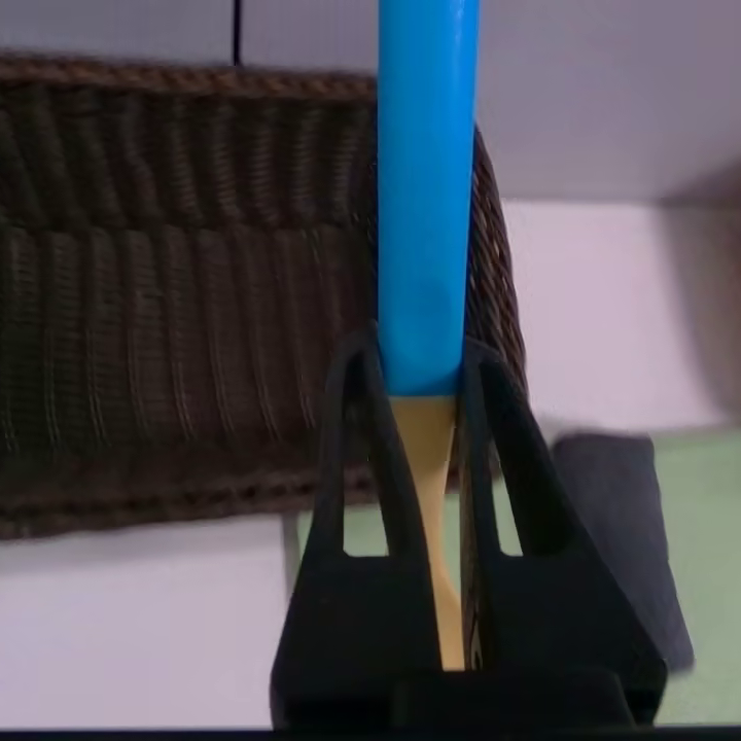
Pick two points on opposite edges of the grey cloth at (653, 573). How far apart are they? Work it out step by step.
Actual span ≈ 12.4 cm
Edges: (595, 433), (691, 664)
Apparent span = √((691 - 595)² + (664 - 433)²) = 250 px
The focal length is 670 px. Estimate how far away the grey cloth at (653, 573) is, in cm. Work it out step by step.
Distance from the camera = focal length · actual span / apparent span = 670 · 12.4 / 250 = 33.2 cm
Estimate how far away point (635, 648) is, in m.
0.07
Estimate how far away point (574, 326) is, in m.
0.43
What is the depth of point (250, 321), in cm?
37.3
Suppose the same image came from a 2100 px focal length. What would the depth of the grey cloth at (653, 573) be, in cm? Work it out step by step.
Distance from the camera = focal length · actual span / apparent span = 2100 · 12.4 / 250 = 104.2 cm
